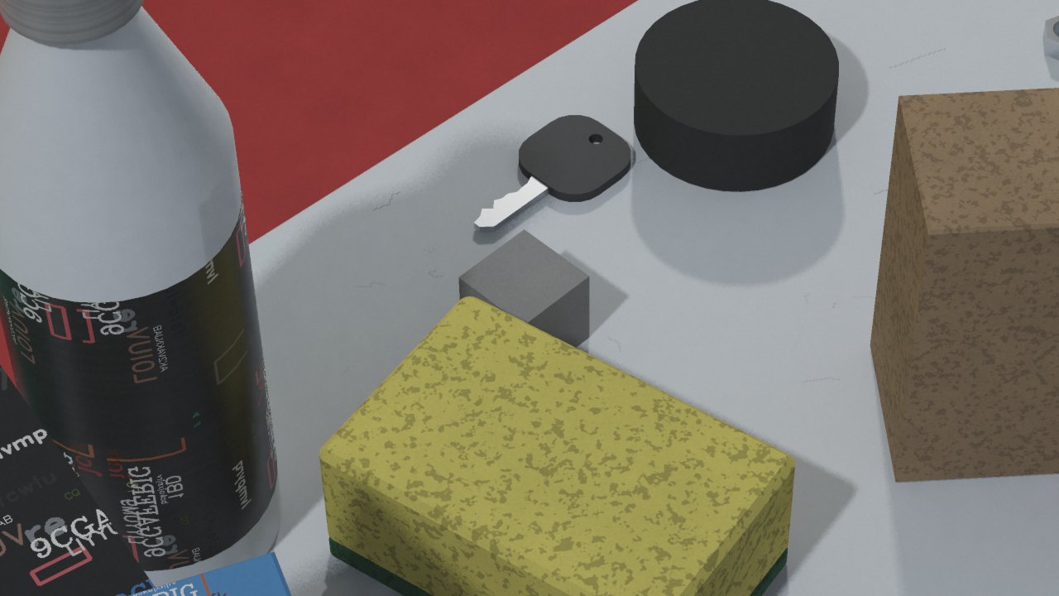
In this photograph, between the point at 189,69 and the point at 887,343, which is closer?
the point at 189,69

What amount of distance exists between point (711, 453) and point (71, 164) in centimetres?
17.2

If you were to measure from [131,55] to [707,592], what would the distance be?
0.598 feet

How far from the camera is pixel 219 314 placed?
0.612m

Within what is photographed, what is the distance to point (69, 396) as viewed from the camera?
617mm

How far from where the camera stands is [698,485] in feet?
2.112

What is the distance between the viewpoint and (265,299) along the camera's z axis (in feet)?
2.429

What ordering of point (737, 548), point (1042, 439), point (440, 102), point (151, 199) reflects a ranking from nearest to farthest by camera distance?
point (151, 199)
point (737, 548)
point (1042, 439)
point (440, 102)

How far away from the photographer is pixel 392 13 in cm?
188.4

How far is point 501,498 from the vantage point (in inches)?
25.28

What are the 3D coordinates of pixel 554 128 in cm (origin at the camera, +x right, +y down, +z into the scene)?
(0.7, -4.8, 77.8)

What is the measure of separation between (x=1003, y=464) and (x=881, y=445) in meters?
0.032

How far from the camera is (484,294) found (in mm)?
708

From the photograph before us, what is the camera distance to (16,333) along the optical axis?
0.612 meters

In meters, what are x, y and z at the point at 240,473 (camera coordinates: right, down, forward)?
(-0.068, 0.041, 0.652)

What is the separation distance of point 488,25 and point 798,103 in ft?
3.711

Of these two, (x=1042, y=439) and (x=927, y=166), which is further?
(x=1042, y=439)
